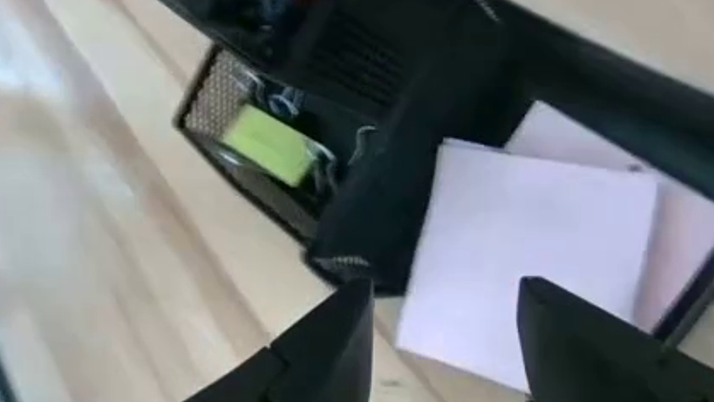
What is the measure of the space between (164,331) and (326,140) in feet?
0.46

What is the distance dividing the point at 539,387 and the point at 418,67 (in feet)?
0.35

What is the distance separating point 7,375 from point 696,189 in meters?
0.40

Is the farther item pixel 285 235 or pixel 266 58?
pixel 285 235

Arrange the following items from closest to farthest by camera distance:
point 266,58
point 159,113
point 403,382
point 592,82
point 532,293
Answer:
1. point 532,293
2. point 266,58
3. point 592,82
4. point 403,382
5. point 159,113

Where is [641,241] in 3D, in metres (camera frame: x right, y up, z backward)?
(0.091, -0.013, -0.170)

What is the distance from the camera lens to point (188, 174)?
293mm

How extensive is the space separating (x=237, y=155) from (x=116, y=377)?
0.16 meters

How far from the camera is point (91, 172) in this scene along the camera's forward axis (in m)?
0.34

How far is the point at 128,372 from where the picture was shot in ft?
0.99

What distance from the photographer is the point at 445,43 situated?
0.17 metres

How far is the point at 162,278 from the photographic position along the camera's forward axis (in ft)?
0.97

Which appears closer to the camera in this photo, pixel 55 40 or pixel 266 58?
pixel 266 58

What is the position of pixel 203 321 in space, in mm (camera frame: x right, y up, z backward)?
(-76, -60, -277)

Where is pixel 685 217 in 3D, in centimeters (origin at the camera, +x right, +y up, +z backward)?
(10.5, -0.5, -16.9)

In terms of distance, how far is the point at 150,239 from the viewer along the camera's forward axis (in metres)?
0.30

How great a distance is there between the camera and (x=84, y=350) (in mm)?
324

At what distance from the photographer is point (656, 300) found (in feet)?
0.56

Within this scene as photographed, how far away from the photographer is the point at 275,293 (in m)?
0.26

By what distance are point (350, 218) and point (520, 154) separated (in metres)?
0.07

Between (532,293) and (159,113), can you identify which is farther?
(159,113)

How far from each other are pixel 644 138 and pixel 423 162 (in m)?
0.07

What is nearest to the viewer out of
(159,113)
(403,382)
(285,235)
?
(403,382)
